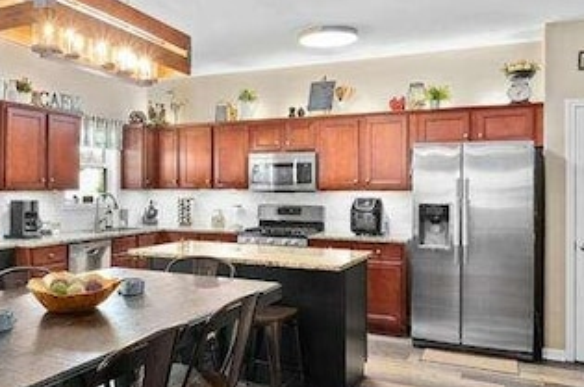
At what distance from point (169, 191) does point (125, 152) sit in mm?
745

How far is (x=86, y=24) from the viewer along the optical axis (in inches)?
99.1

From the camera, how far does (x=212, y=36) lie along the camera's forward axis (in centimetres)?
564

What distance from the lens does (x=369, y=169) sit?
21.3 feet

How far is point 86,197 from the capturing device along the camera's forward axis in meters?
6.76

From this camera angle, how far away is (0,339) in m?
2.03

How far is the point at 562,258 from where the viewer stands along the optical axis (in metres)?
5.57

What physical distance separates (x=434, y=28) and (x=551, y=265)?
228 cm

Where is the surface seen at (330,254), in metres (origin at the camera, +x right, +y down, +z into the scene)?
(0.26, 0.44, 4.47)

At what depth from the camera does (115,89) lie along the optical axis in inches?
284

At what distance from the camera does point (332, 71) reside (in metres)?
6.95

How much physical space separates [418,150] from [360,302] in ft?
6.03

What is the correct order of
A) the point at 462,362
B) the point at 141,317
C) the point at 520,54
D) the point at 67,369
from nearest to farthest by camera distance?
the point at 67,369
the point at 141,317
the point at 462,362
the point at 520,54

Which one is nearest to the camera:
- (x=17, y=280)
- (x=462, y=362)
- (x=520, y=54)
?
(x=17, y=280)

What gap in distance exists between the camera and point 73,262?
5.57 meters

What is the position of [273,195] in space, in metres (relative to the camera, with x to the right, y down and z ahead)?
(-0.24, 0.03, 7.11)

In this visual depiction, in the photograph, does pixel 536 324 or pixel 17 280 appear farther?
pixel 536 324

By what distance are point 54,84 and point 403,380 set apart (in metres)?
4.42

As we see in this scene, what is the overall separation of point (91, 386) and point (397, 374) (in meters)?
3.46

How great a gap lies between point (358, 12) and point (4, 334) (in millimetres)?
3922

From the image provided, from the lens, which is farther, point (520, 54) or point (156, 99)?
point (156, 99)

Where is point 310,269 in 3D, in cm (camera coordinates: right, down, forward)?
(10, 50, 408)

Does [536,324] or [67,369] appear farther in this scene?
[536,324]
